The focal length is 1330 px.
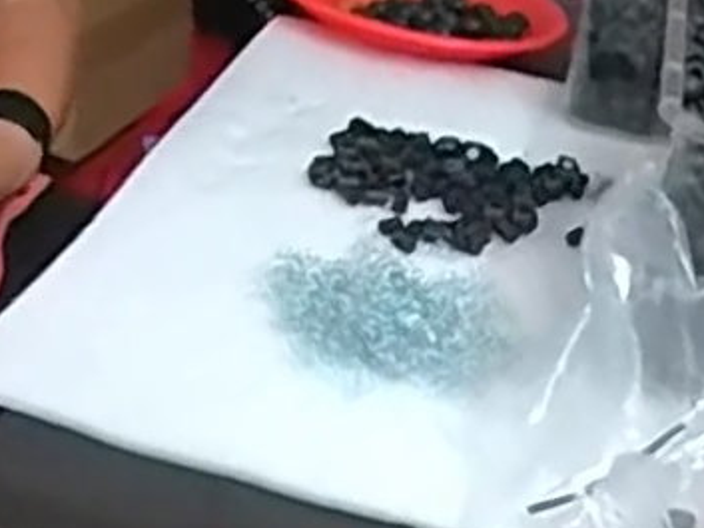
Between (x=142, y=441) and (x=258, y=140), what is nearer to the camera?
(x=142, y=441)

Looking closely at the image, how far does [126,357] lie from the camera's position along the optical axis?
1.978 feet

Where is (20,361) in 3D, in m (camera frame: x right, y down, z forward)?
(-0.143, 0.043, 0.583)

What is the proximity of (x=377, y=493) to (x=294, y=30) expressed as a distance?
1.594ft

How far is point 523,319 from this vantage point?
666mm

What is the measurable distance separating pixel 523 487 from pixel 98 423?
0.18m

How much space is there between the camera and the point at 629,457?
1.814ft

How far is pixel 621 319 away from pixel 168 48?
34.11 inches

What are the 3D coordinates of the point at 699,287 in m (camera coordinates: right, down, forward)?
(0.149, 0.010, 0.562)

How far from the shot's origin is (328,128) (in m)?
0.82

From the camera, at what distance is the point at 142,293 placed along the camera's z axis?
0.65 metres

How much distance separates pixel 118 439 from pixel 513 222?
284 mm

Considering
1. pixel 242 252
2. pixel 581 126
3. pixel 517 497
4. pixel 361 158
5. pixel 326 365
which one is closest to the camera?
pixel 517 497

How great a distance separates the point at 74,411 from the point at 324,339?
0.405 feet

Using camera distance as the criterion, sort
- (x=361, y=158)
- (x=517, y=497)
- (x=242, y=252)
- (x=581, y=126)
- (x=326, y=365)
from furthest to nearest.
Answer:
1. (x=581, y=126)
2. (x=361, y=158)
3. (x=242, y=252)
4. (x=326, y=365)
5. (x=517, y=497)

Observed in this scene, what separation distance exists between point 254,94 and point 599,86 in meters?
0.23

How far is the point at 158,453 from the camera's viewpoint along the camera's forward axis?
0.56 m

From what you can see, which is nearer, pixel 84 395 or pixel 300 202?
pixel 84 395

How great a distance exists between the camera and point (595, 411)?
0.55m

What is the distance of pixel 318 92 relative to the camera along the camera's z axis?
0.86 metres

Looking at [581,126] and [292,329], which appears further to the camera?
[581,126]

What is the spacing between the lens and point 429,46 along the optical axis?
37.38 inches

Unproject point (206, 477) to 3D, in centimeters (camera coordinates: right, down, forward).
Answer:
(-6.0, 8.9, 55.1)
